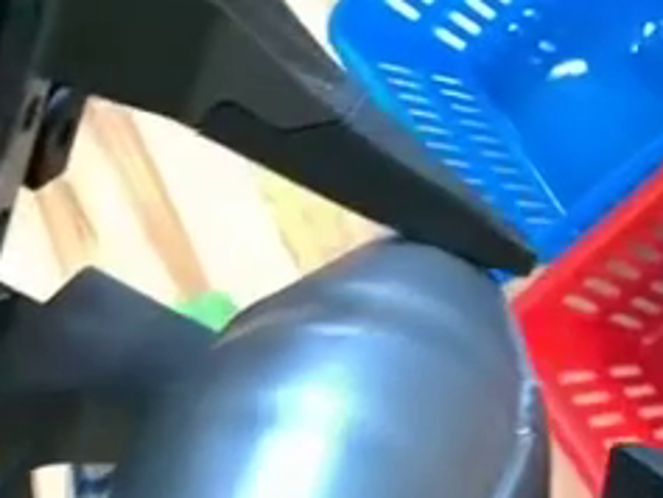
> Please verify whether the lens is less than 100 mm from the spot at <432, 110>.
No.
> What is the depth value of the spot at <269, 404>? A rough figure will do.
It's about 81 mm away.
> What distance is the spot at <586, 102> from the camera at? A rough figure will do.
Around 306 mm.
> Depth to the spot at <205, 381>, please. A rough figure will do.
About 88 mm from the camera.
